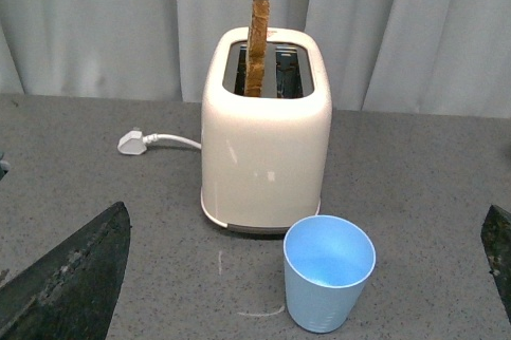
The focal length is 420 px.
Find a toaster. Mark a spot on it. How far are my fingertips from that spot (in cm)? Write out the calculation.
Where the fingertips would meet: at (306, 217), depth ≈ 10.2 cm
Toaster: at (262, 143), depth ≈ 39.1 cm
Forward = object depth - fingertip depth = 39.1 - 10.2 = 28.9 cm
Right of the fingertips ≈ -1.1 cm
Down from the fingertips ≈ -1.7 cm
Straight-line distance = sqrt(forward^2 + right^2 + down^2) = sqrt(28.9^2 + (-1.1)^2 + (-1.7)^2) = 29.0 cm
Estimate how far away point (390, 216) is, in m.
0.504
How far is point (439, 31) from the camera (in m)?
0.620
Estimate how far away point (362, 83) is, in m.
0.694
